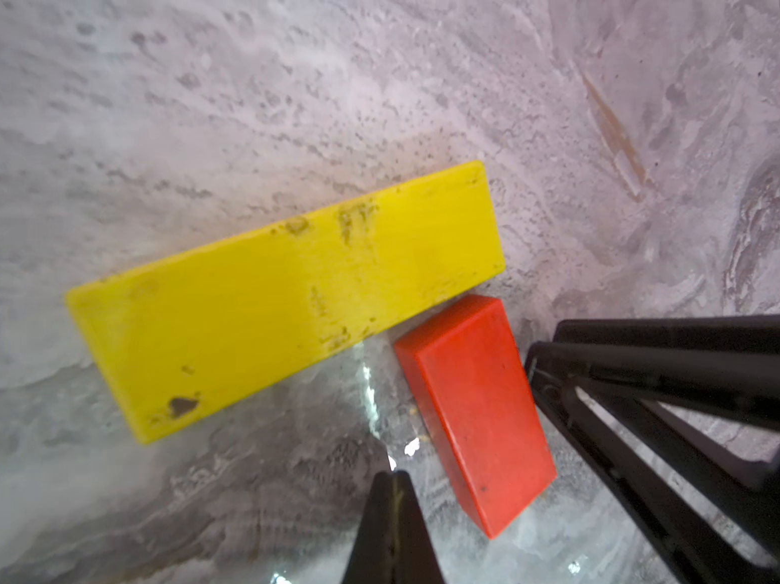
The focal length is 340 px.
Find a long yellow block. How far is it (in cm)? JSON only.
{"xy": [200, 327], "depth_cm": 6.2}
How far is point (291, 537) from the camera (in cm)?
8.7
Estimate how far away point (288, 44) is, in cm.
7.8
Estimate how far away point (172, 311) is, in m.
0.060
